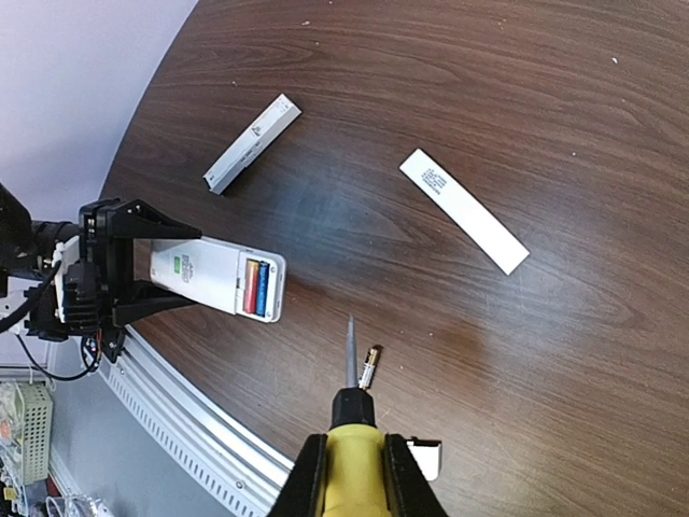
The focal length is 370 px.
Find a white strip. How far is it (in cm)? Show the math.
Location: (458, 204)
Opposite edges: (454, 220), (475, 199)
Span in the image = √((475 − 454)² + (220 − 199)²) = 30 px
Real span ≈ 2.8 cm
Depth = focal length × real span / span in the image = 370 × 2.8 / 30 = 34.5 cm
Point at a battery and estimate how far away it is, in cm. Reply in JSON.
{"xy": [262, 296], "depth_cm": 27.5}
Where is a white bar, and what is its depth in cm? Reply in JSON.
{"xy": [281, 113], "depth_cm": 41.6}
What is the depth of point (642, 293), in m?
0.252
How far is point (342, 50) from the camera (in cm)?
42.4
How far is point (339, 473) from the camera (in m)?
0.071
